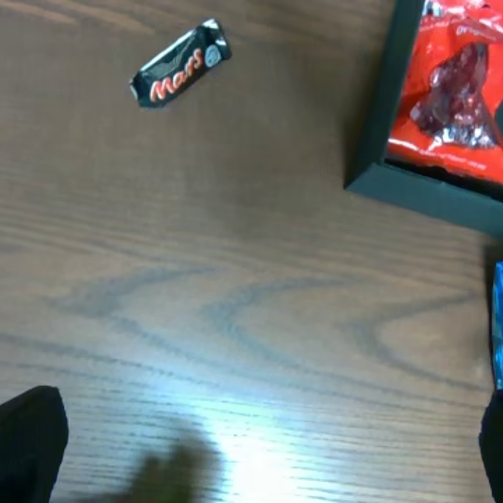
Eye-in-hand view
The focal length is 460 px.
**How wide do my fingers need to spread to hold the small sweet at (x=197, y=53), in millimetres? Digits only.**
31

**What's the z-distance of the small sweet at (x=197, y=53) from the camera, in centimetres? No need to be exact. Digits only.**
34

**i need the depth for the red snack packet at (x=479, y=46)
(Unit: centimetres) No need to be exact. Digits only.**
33

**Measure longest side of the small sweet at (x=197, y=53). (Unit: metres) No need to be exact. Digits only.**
0.08

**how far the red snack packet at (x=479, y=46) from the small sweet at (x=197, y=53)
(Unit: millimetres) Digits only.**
207

